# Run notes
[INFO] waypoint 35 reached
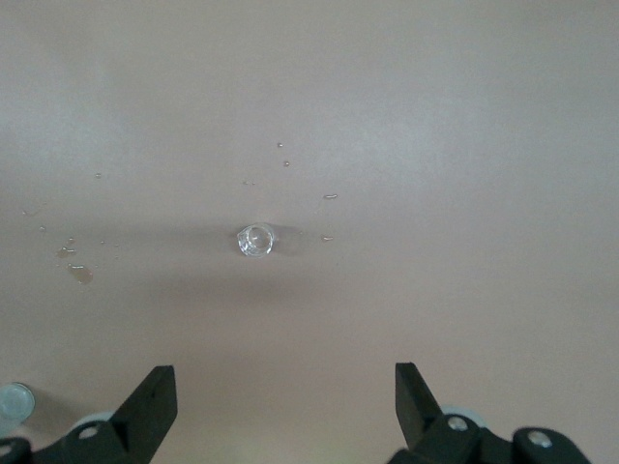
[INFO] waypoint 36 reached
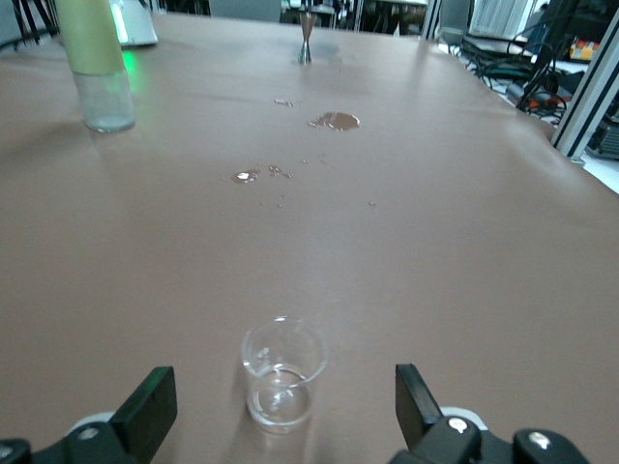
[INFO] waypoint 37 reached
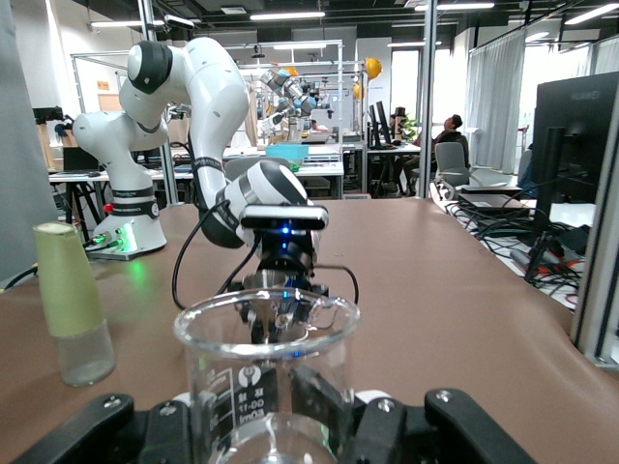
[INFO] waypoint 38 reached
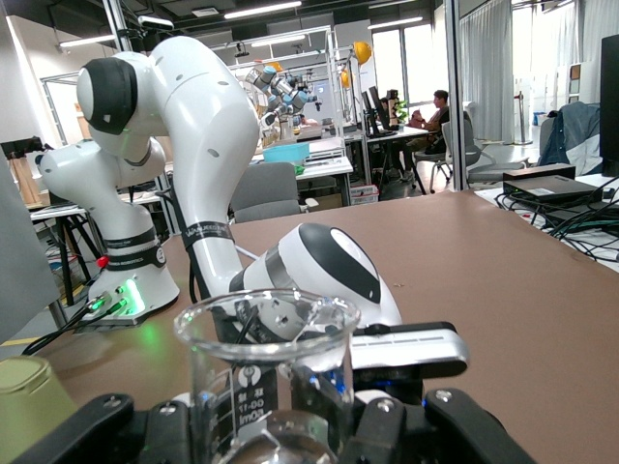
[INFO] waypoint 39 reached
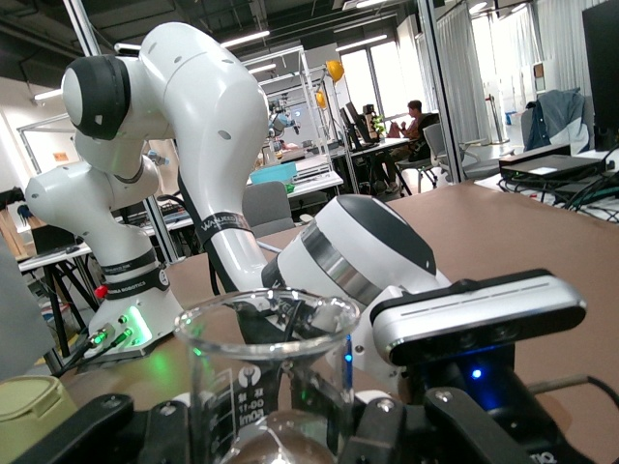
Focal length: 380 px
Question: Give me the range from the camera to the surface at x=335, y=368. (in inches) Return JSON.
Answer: {"estimate_in": 4.2}

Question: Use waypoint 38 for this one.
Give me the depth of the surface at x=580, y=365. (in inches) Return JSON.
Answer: {"estimate_in": 20.0}

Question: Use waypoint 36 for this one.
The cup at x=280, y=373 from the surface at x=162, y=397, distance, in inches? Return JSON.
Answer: {"estimate_in": 5.6}

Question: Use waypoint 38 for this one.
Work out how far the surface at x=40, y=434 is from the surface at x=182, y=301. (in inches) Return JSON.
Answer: {"estimate_in": 24.7}

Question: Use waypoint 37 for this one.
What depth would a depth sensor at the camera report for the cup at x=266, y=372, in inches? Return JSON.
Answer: {"estimate_in": 4.1}

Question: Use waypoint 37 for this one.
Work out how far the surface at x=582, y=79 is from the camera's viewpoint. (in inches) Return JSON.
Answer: {"estimate_in": 37.9}

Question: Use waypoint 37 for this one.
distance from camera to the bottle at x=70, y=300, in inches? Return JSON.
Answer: {"estimate_in": 19.9}

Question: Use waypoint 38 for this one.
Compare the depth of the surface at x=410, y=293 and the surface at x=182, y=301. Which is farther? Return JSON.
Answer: {"estimate": "surface at x=182, y=301"}

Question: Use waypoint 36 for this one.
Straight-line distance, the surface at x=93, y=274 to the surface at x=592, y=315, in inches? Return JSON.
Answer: {"estimate_in": 18.0}

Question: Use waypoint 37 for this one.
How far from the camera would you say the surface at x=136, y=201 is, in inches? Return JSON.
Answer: {"estimate_in": 40.6}

